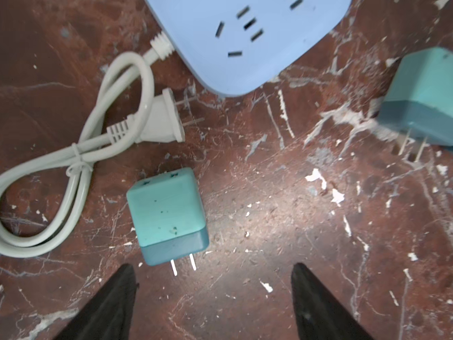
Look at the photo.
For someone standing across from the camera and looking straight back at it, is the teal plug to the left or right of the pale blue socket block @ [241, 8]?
right

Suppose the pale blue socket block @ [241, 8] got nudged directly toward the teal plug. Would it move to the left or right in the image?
left

